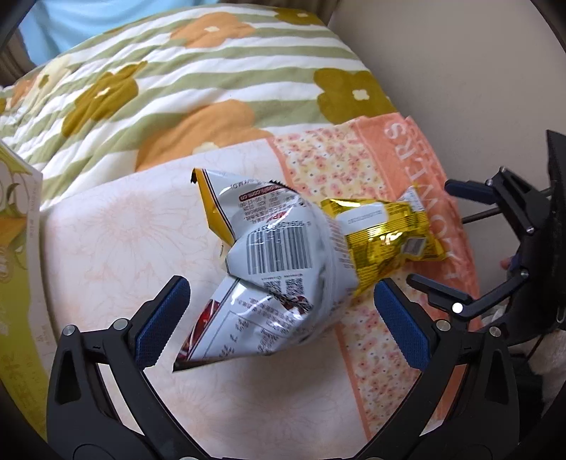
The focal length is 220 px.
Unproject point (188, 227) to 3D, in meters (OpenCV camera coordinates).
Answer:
(-0.079, 0.008, 0.169)

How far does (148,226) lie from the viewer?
161mm

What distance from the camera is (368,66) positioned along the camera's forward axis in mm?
725

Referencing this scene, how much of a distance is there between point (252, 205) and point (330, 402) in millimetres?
184

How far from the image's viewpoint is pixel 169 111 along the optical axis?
38.2 centimetres

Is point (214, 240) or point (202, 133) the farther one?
point (202, 133)

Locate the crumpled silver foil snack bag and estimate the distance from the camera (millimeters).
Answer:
(279, 268), 93 millimeters

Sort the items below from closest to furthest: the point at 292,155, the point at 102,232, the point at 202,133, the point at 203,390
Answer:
the point at 203,390
the point at 102,232
the point at 292,155
the point at 202,133

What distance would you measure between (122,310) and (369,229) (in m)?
0.22

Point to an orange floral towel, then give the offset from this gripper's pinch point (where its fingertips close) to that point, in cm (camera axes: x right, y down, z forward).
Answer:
(357, 170), offset (8.1, -8.6, 9.2)

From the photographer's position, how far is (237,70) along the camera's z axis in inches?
18.49

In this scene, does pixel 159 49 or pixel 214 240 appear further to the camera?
pixel 159 49

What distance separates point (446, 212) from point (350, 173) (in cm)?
11.7

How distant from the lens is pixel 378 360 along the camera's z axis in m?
0.16

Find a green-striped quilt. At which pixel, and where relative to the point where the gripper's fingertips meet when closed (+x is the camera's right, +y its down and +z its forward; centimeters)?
(219, 71), offset (-16.3, -41.2, 32.5)

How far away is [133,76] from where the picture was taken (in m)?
0.40

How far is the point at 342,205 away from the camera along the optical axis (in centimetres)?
18.6

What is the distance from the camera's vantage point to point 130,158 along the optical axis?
1.092 feet

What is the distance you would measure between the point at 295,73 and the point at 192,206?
52.4cm

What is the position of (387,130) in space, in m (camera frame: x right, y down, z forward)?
(0.135, -0.112, 0.242)
